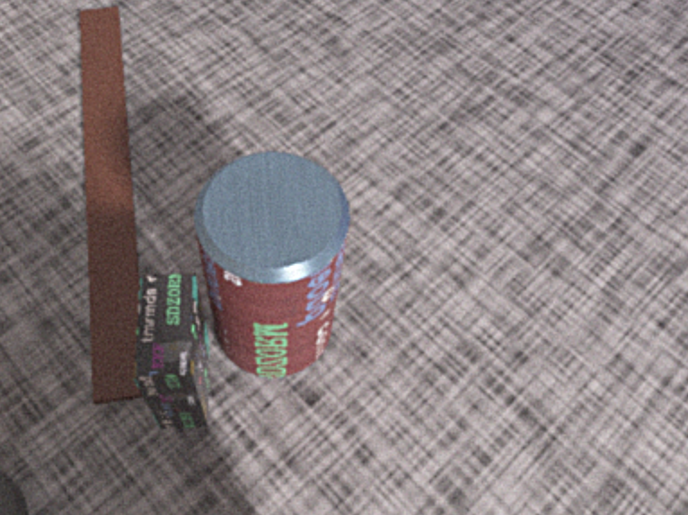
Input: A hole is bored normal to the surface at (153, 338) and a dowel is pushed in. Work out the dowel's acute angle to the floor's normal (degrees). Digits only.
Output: 0
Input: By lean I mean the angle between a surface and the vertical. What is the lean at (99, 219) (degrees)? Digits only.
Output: 90
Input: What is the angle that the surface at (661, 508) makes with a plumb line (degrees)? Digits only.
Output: 90
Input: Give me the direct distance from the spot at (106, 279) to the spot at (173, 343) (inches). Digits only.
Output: 4
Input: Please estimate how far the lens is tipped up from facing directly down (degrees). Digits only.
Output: 29
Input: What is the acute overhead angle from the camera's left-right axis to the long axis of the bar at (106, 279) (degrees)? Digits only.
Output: 78
